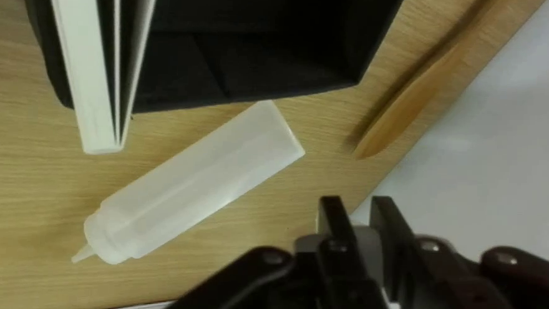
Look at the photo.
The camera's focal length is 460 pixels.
[INFO] the point at (40, 185)/the point at (461, 168) closer to camera: the point at (40, 185)
[INFO] closer: the point at (356, 42) or the point at (267, 271): the point at (267, 271)
[INFO] camera range to the point at (546, 68): 43.6 centimetres
[INFO] lens-to-point at (474, 283) distance: 10.1 centimetres
[INFO] the point at (40, 185) distance from the point at (474, 283): 28.3 centimetres
